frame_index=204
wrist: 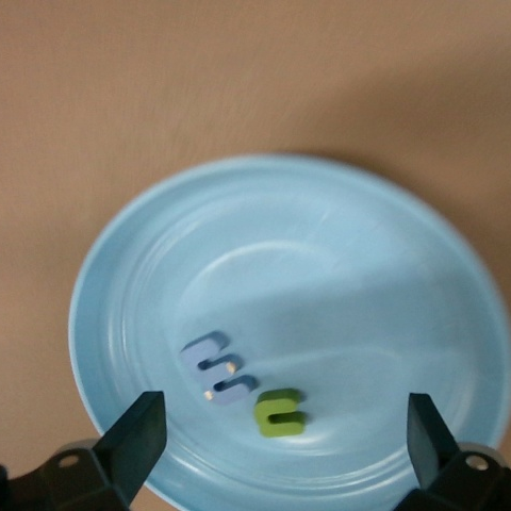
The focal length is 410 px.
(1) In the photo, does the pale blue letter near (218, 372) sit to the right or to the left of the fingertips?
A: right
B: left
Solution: B: left
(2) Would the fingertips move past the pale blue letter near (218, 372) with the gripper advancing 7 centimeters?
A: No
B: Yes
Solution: B: Yes
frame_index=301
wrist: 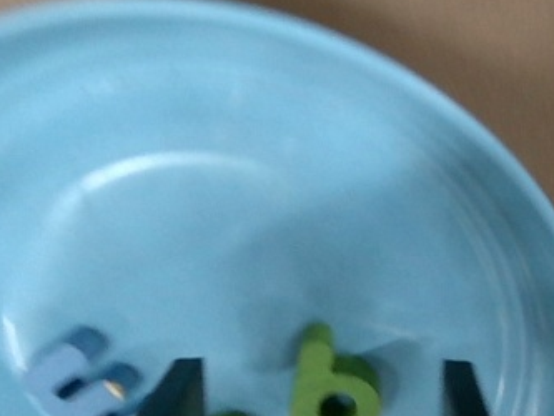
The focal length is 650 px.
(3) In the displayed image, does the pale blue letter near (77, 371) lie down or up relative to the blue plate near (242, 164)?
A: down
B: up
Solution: A: down
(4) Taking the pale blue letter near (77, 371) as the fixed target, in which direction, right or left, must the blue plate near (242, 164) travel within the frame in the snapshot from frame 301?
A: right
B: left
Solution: B: left
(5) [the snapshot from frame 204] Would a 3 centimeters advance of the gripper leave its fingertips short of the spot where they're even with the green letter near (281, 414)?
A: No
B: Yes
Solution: B: Yes
